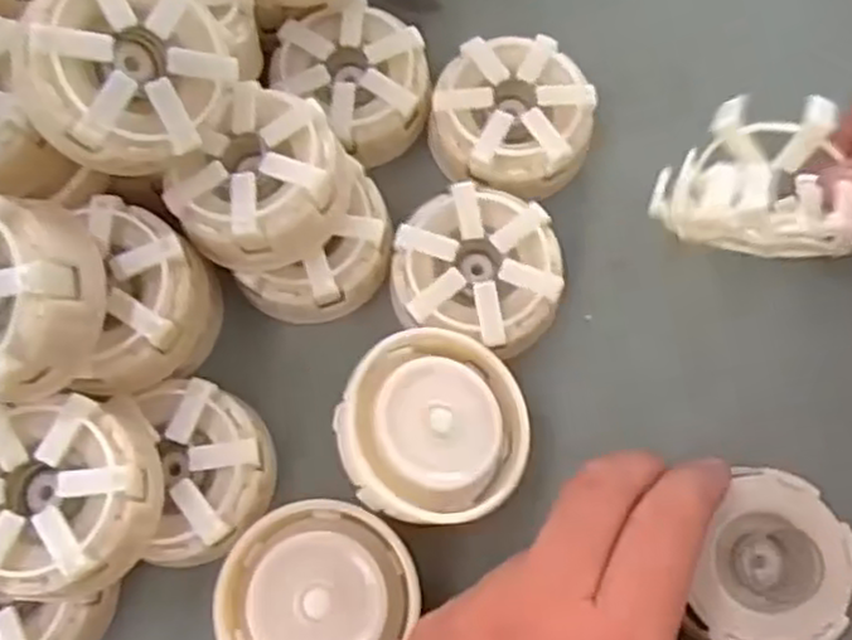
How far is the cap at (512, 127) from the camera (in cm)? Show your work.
Edges: (428, 119), (594, 118)
Real size ≈ 6.5 cm
Size in pixels = √((594 − 428)² + (119 − 118)²) = 166 px
Focal length ≈ 840 px
Depth = focal length × real size / size in pixels = 840 × 6.5 / 166 = 32.9 cm
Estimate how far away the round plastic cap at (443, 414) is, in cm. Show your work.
Edges: (332, 426), (530, 426)
Real size ≈ 6.7 cm
Size in pixels = 530 − 332 = 198 px
Depth = focal length × real size / size in pixels = 840 × 6.7 / 198 = 28.4 cm
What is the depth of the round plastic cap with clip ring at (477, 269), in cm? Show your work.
Edges: (501, 191), (501, 358)
Real size ≈ 6.2 cm
Size in pixels = 358 − 191 = 167 px
Depth = focal length × real size / size in pixels = 840 × 6.2 / 167 = 31.2 cm
